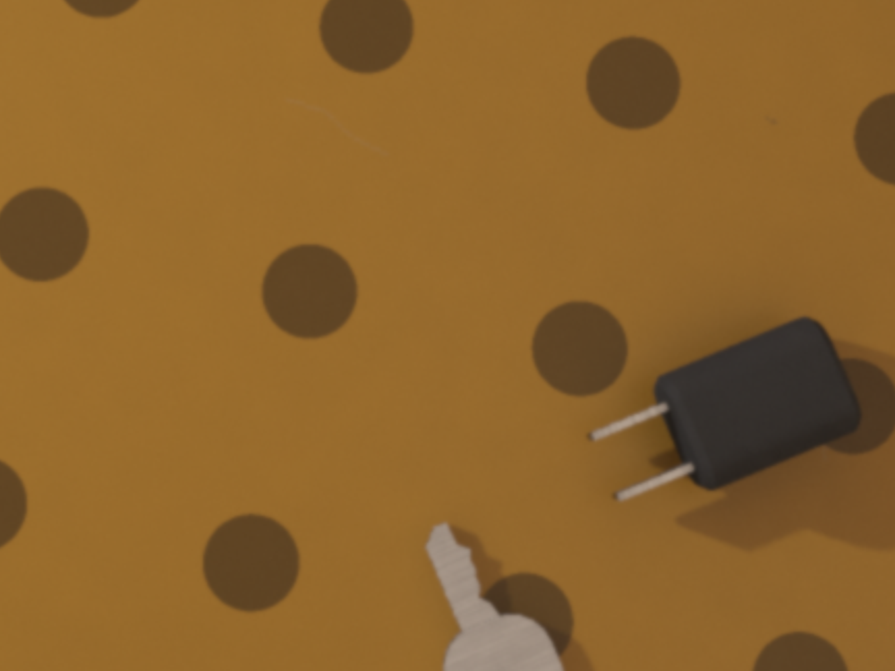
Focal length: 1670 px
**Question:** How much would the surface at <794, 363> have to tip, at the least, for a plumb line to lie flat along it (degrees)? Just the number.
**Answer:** 88

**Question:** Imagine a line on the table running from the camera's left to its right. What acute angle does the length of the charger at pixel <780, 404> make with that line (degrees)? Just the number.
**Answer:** 23

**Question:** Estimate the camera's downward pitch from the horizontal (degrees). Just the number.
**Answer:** 84

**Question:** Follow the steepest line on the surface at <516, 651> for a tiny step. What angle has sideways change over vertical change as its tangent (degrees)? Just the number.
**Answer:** 90

